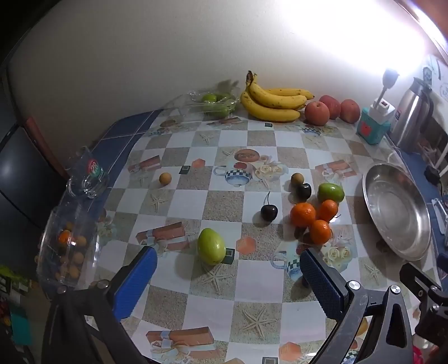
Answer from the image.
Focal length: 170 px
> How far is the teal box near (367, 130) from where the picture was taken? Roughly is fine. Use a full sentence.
The estimated depth of the teal box near (367, 130) from the camera is 341 mm.
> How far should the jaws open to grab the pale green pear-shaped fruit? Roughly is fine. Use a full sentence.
In reality, the pale green pear-shaped fruit is 44 mm wide.
